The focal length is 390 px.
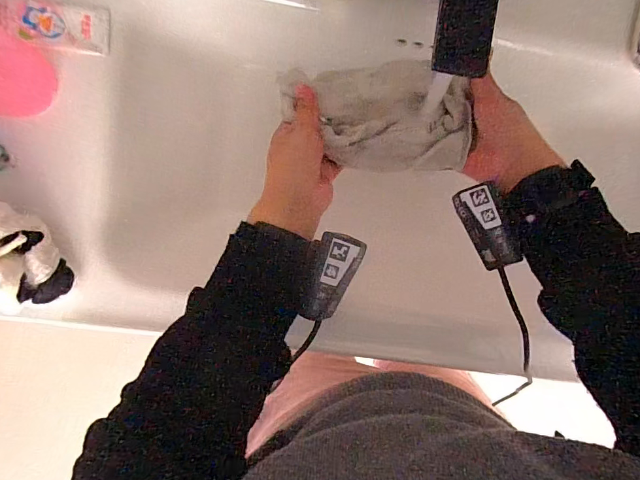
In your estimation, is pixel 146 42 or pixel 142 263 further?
pixel 142 263

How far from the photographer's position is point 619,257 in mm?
275

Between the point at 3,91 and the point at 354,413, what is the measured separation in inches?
16.57

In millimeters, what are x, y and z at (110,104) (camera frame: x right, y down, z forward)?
(-208, -136, 415)

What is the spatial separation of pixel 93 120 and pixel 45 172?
0.067m

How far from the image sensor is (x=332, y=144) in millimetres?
343

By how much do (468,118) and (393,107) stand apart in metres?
0.068

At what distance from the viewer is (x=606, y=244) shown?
0.921 feet

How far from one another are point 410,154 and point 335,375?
0.282m

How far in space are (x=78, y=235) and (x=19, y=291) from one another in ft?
0.228

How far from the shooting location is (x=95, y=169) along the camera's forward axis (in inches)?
16.54

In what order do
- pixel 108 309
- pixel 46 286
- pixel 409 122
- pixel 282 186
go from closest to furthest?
1. pixel 282 186
2. pixel 409 122
3. pixel 46 286
4. pixel 108 309

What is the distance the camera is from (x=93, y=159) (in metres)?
0.419

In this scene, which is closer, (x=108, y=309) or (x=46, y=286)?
(x=46, y=286)

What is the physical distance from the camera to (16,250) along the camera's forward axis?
37.3 cm

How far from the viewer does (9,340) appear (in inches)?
19.64

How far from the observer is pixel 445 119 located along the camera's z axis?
0.348 metres

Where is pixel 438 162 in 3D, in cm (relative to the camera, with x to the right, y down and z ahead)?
(11.2, -7.2, 35.7)

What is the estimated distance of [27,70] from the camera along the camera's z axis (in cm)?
38.7

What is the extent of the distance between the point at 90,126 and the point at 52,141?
3.6 centimetres

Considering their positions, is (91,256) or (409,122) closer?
(409,122)

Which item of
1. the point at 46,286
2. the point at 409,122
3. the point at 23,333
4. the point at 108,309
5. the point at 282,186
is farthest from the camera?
the point at 23,333

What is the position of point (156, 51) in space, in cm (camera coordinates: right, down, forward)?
(-16.3, -19.1, 41.4)
